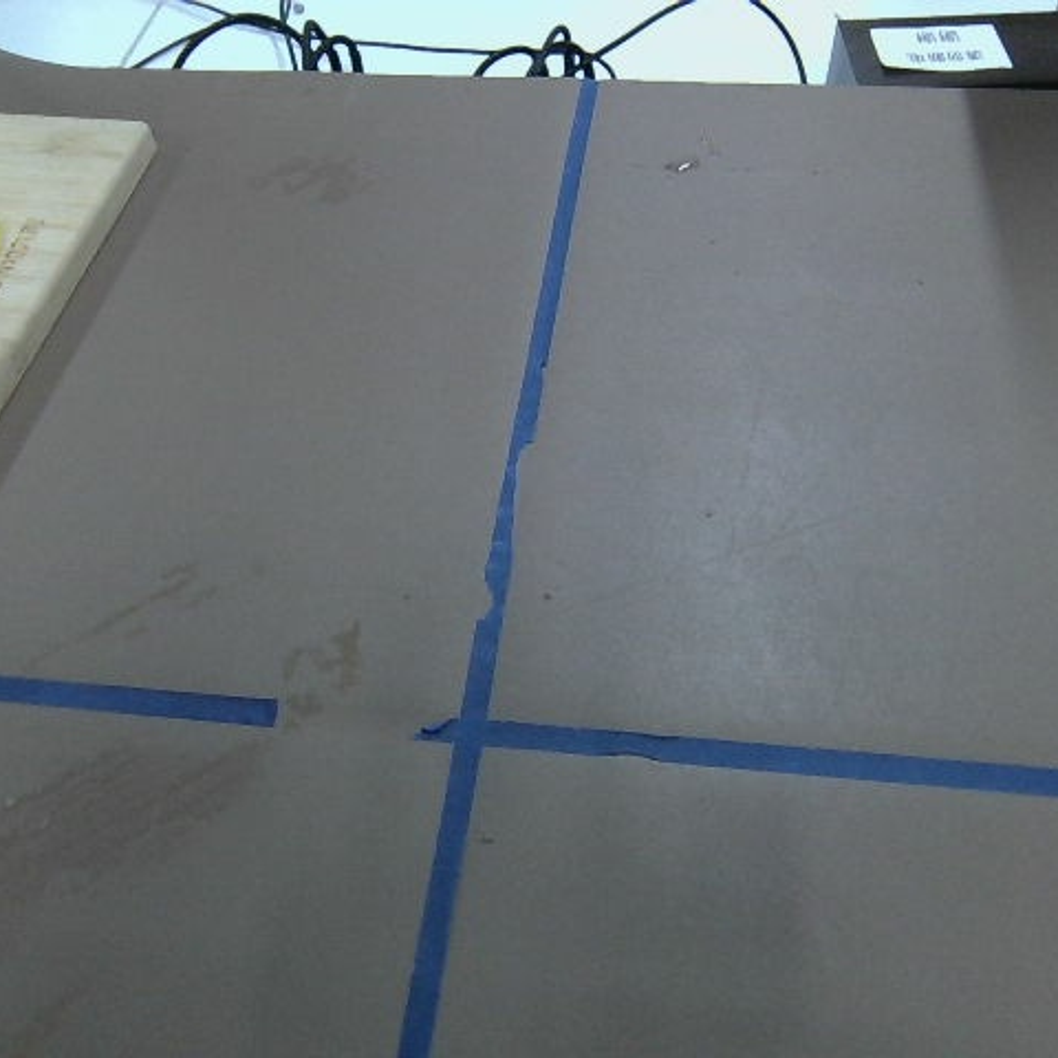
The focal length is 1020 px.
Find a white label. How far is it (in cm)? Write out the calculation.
Location: (944, 49)
Edges: (876, 48), (1003, 48)
Size in pixels = 1003 - 876 = 127 px
Actual size ≈ 8.0 cm
Distance = focal length * actual size / size in pixels = 1020 * 8.0 / 127 = 64.3 cm
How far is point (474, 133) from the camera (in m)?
0.560
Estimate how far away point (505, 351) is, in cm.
46.7
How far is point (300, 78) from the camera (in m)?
0.595
